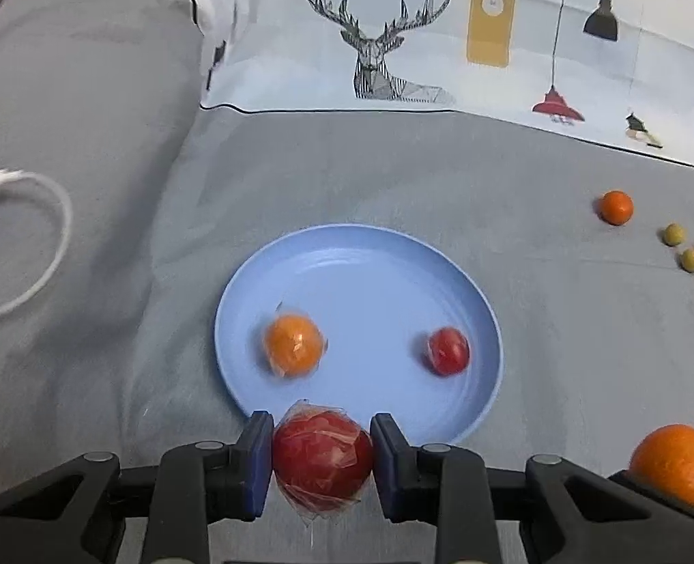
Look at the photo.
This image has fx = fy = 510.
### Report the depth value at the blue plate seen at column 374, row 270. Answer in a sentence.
The distance from the camera to the blue plate seen at column 374, row 270 comes out to 0.396 metres.

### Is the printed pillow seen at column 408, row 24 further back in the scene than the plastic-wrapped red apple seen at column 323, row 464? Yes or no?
Yes.

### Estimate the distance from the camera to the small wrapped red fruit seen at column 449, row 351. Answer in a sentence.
In camera coordinates, the small wrapped red fruit seen at column 449, row 351 has a depth of 0.341 metres.

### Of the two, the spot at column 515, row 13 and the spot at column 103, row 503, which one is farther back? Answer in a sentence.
From the camera's viewpoint, the farther of the spot at column 515, row 13 and the spot at column 103, row 503 is the spot at column 515, row 13.

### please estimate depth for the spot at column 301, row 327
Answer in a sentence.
The distance between the lens and the spot at column 301, row 327 is 0.322 metres.

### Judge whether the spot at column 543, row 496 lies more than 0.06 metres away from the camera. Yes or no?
Yes.

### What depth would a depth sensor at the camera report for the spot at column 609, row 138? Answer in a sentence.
The picture puts the spot at column 609, row 138 at a depth of 0.599 metres.

